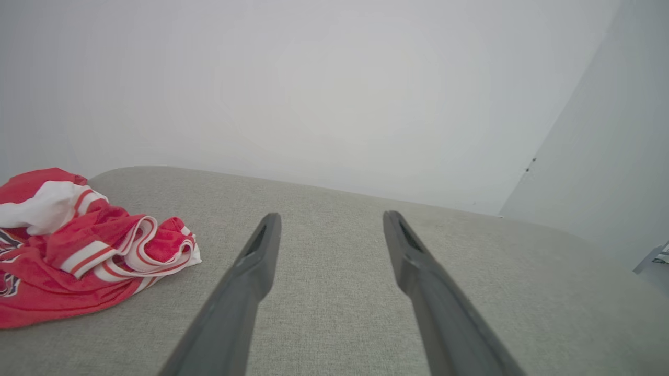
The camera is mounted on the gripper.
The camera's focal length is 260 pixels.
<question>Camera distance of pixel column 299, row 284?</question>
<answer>Maybe 27.7cm.</answer>
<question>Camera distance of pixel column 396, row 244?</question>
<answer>Maybe 8.6cm.</answer>
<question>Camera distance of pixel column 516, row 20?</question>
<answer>Maybe 54.3cm.</answer>
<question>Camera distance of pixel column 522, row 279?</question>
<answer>Maybe 35.7cm.</answer>
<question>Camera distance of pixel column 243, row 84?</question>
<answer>Maybe 54.9cm.</answer>
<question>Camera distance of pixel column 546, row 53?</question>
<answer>Maybe 60.0cm.</answer>
